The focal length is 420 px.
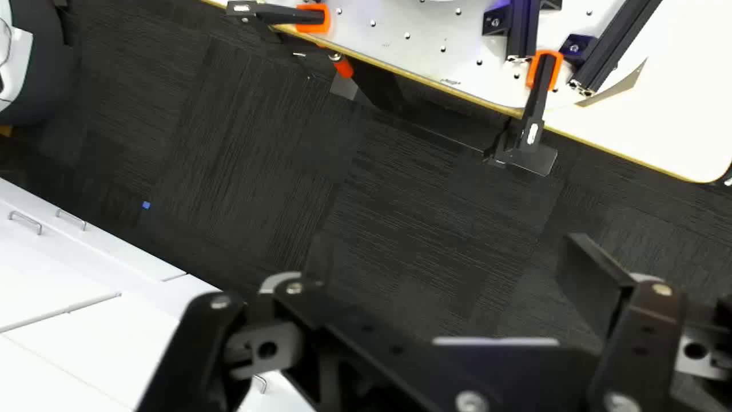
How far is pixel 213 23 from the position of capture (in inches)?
55.72

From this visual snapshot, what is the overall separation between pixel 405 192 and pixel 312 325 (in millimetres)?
1244

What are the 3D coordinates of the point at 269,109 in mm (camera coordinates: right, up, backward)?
(-329, 325, -1393)

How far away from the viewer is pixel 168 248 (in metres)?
1.46

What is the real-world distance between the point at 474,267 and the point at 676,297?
4.048 feet

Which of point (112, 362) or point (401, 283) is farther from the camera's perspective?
point (401, 283)

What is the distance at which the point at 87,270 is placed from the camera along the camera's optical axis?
1075mm

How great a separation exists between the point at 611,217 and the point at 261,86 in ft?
3.82

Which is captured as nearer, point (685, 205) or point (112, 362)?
point (112, 362)

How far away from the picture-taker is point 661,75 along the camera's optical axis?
41.3 centimetres

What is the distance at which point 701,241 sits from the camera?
119.7 centimetres

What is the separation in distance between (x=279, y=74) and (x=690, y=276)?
4.553 feet

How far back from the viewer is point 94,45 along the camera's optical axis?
1488 millimetres

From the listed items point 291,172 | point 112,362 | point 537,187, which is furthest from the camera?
point 291,172

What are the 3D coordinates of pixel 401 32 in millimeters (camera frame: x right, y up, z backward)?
(36, 192, -462)

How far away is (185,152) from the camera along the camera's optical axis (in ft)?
4.74

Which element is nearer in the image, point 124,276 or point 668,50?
point 668,50

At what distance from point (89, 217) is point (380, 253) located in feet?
3.44

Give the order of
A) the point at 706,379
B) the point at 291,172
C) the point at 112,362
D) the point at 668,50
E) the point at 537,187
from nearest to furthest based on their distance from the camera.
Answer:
the point at 706,379
the point at 668,50
the point at 112,362
the point at 537,187
the point at 291,172

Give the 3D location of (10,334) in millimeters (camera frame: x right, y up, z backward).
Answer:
(-643, -228, -755)

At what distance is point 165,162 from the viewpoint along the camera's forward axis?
145.5 cm

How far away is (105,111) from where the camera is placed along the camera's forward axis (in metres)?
1.48

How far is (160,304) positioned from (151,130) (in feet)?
2.23
